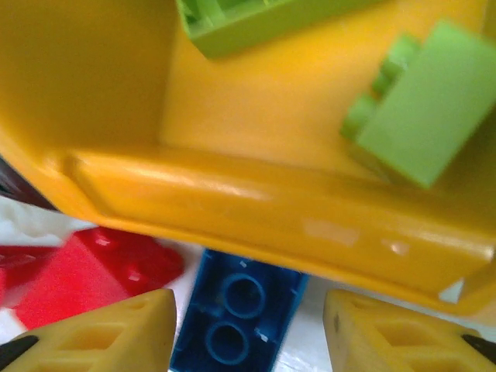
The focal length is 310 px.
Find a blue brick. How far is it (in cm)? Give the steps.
Position in the image: (236, 321)
Opposite edges: (187, 307), (284, 336)
Span in the image = √((284 − 187)² + (336 − 307)²) = 101 px
Actual span ≈ 3.0 cm
Distance from the camera = focal length × actual span ÷ span in the image = 310 × 3.0 ÷ 101 = 9.2 cm
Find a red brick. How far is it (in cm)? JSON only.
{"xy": [86, 271], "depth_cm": 9.2}
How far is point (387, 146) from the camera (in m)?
0.068
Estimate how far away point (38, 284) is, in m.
0.097
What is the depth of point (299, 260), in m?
0.072
